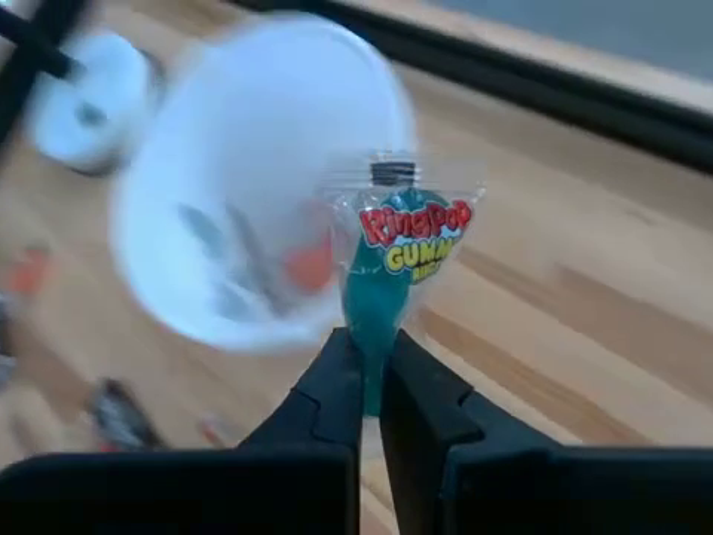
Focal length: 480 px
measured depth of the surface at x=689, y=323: 231 mm
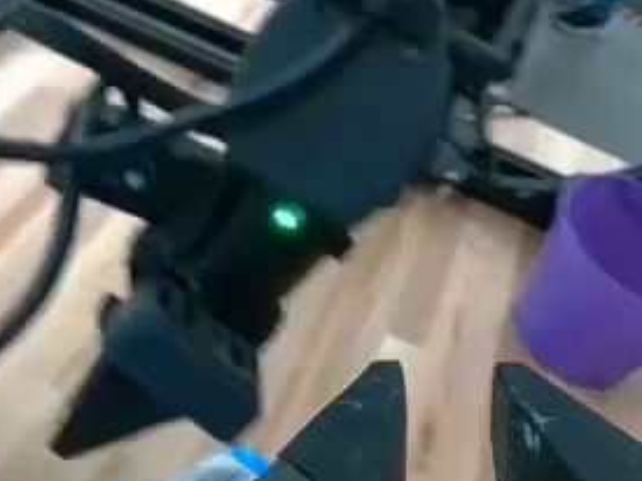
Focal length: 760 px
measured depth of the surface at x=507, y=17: 281 mm
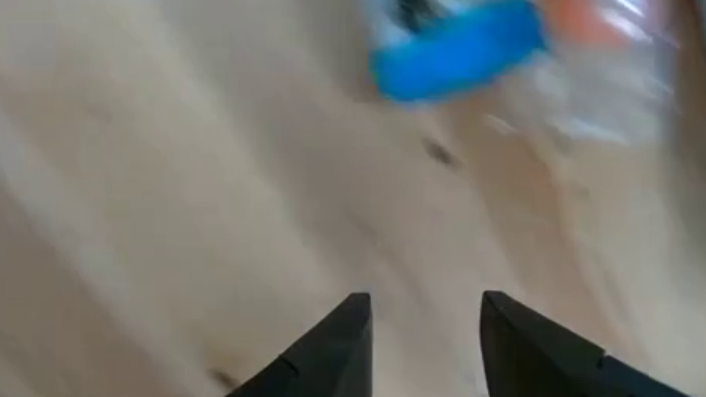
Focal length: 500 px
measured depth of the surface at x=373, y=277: 131 mm
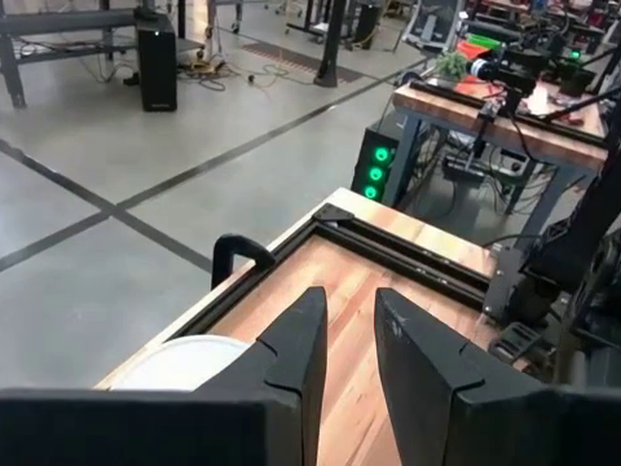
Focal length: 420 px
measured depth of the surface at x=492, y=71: 1405 mm
